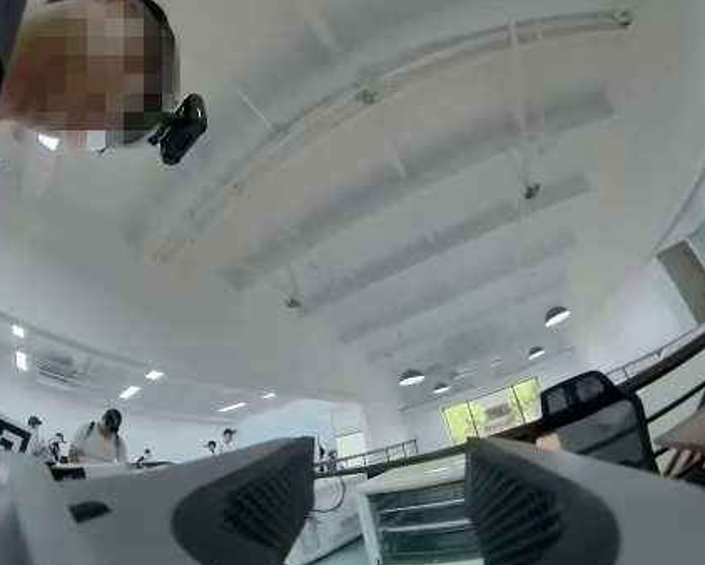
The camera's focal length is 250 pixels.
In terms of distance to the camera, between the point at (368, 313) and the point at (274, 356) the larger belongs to the point at (368, 313).
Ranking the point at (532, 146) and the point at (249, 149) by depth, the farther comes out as the point at (532, 146).
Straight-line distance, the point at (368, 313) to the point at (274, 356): 1.99 m.
